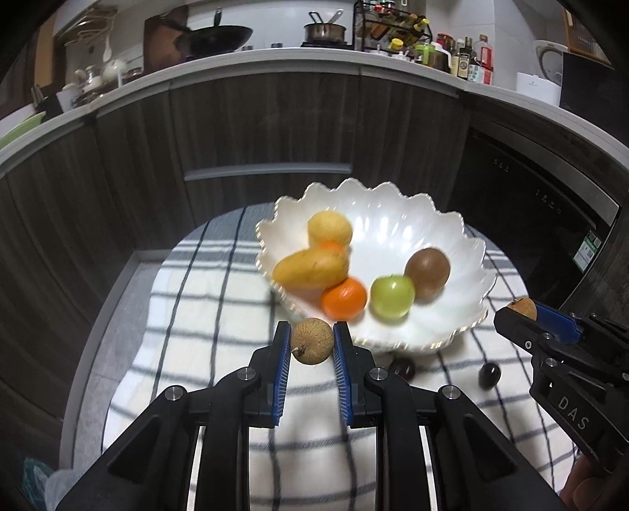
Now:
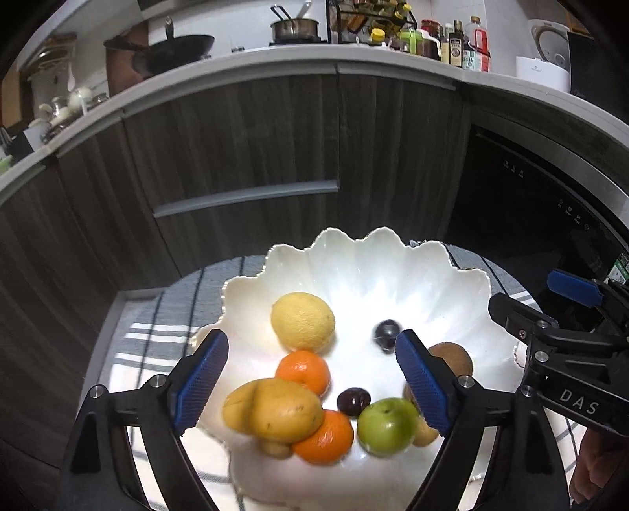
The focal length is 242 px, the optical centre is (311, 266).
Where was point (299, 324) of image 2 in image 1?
[331, 224]
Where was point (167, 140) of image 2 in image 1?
[208, 113]
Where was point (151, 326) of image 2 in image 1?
[199, 242]
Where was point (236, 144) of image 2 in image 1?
[269, 123]
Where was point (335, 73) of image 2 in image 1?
[358, 75]
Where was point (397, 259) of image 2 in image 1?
[396, 205]
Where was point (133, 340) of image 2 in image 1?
[181, 251]
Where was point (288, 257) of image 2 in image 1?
[320, 192]
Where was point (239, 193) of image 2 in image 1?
[265, 166]
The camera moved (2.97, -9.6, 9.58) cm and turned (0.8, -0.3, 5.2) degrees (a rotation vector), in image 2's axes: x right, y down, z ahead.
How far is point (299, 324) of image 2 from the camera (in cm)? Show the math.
In image 1: (331, 224)
Lens distortion: small
With the camera's turn undone = (331, 224) rotated by (-0.8, 0.3, -5.2) degrees = (328, 226)
Parallax in y = 226 - 324 = -98 px
Pixels from centre = 226 - 266 = -40 px
Depth = (focal length * move down - pixels from centre * move ahead) / parallax = (242 * (-9.6) - (-40) * 9.58) / (-98) = (-2323.2 - (-383.2)) / (-98) = -1940 / (-98) = 19.8 cm
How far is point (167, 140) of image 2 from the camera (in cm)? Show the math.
In image 1: (208, 113)
Lens distortion: too large to triangulate
Depth ≈ 49.7 cm
